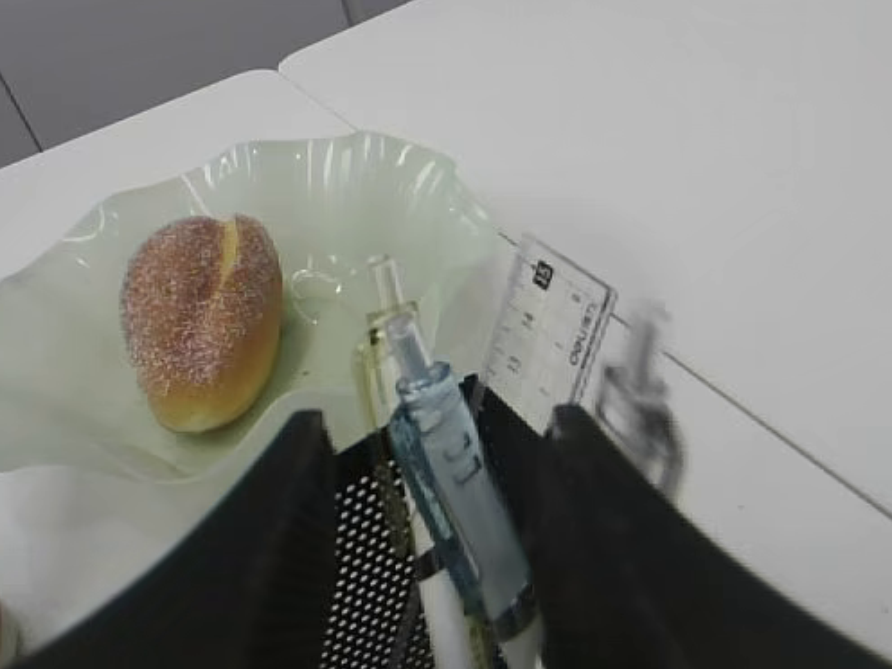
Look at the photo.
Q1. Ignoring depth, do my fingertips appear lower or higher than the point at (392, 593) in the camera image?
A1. In the camera image, the fingertips appear higher than the point at (392, 593).

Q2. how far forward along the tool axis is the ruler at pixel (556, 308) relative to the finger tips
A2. Approximately 4.9 cm.

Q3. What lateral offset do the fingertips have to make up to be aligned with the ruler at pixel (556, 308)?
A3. 2.5 cm to the right or so.

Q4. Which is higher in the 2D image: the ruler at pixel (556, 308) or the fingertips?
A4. The ruler at pixel (556, 308) is higher in the 2D image.

